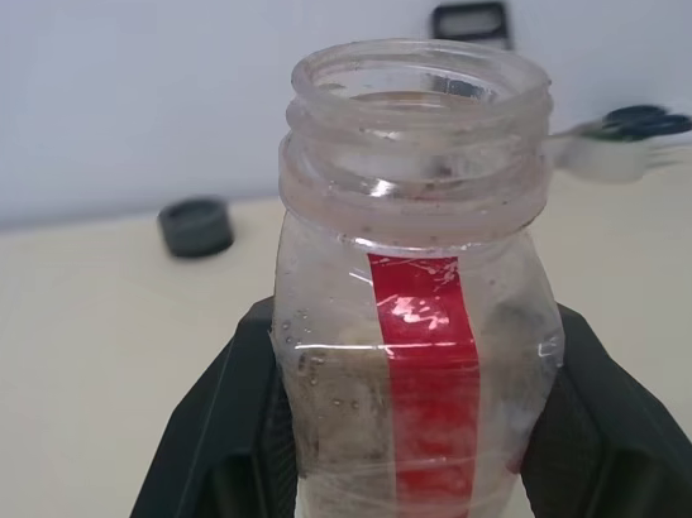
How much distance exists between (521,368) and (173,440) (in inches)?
1.74

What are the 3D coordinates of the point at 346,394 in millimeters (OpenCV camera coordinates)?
(0, 18, 65)

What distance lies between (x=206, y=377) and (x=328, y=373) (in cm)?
1.7

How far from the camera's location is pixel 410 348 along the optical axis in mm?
62

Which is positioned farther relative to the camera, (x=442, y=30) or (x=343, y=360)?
(x=442, y=30)

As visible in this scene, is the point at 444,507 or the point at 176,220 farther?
the point at 176,220

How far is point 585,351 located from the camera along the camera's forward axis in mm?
69

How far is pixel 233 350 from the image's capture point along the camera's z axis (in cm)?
7.2

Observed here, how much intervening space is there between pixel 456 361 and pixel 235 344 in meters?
0.032

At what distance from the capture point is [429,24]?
548 millimetres

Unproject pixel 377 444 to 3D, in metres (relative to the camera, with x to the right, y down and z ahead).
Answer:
(0.004, 0.025, 0.067)

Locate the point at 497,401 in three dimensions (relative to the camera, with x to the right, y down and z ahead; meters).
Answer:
(0.020, 0.019, 0.064)

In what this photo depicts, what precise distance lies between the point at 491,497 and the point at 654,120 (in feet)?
1.990

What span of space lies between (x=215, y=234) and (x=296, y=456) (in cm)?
42.7

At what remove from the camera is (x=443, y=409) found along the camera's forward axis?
6.4 centimetres

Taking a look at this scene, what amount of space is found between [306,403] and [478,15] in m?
0.557

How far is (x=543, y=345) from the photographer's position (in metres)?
0.065

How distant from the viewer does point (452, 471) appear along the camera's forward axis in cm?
6.9

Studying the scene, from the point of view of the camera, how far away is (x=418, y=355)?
0.061 meters

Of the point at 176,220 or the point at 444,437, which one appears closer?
the point at 444,437

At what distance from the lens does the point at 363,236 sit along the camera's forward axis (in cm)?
6.9
